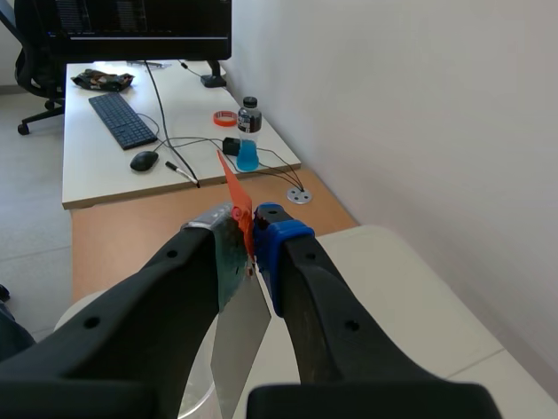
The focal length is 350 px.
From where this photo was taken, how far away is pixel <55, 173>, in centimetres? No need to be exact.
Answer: 203 cm
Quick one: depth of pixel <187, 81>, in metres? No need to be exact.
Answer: 1.53 m
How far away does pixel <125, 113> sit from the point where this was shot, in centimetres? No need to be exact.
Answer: 124 cm
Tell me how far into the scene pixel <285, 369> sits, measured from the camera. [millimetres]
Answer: 413 mm
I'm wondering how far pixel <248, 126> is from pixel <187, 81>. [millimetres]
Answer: 724 mm
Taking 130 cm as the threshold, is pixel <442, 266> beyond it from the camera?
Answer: no
